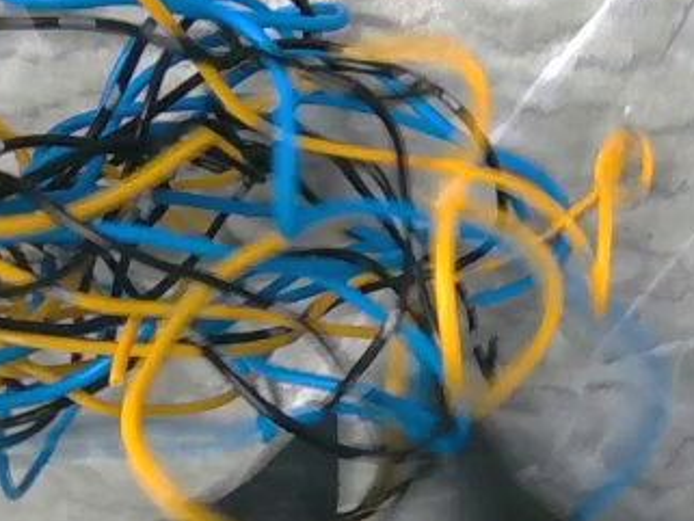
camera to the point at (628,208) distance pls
14.3 cm
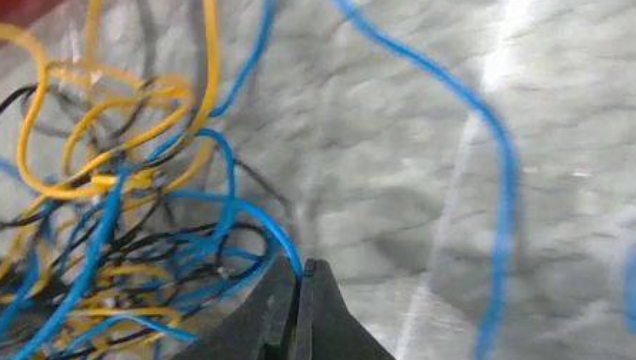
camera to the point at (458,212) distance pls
14.4 cm
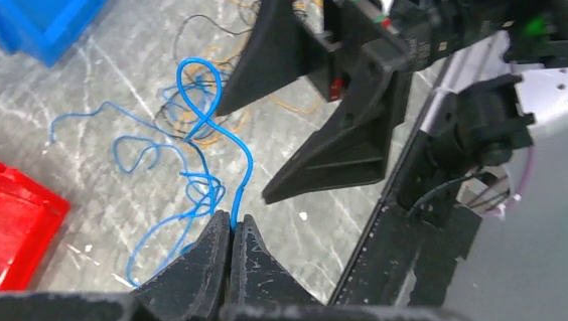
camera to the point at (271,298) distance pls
7.8 cm
